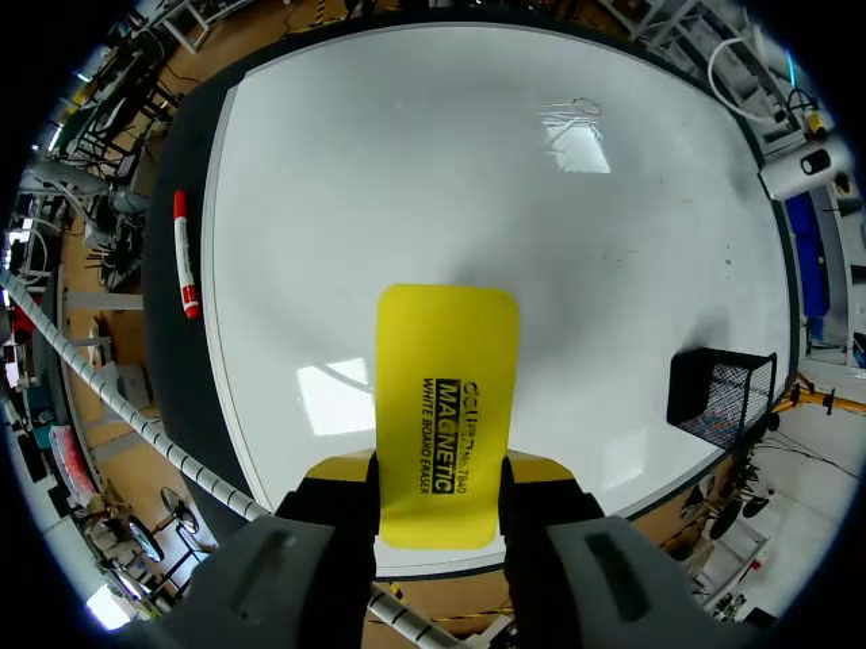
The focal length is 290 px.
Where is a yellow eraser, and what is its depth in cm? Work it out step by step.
Position in the image: (447, 338)
Endpoints: (376, 415), (510, 420)
Span in the image = √((510 − 376)² + (420 − 415)²) = 134 px
Real span ≈ 4.7 cm
Distance = focal length × real span / span in the image = 290 × 4.7 / 134 = 10.2 cm
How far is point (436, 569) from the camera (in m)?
0.207
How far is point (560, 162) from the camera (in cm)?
19.4
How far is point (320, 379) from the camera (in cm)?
19.5
